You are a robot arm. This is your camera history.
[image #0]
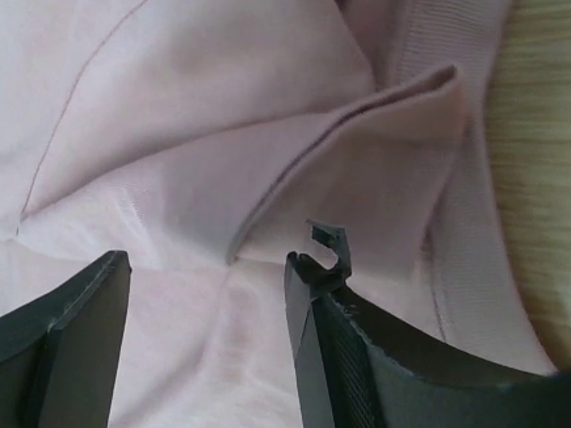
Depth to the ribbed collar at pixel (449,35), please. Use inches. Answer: Looks like 5.1 inches.
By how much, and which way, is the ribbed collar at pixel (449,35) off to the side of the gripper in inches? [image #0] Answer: Should be 2.4 inches right.
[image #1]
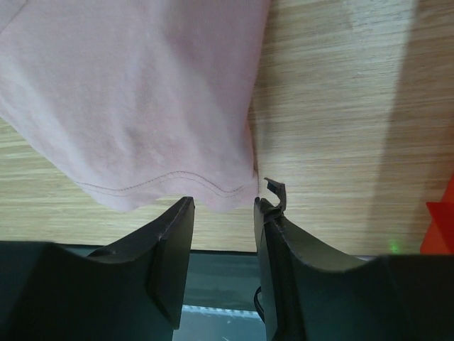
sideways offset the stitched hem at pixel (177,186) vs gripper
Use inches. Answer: It's 1.3 inches left.
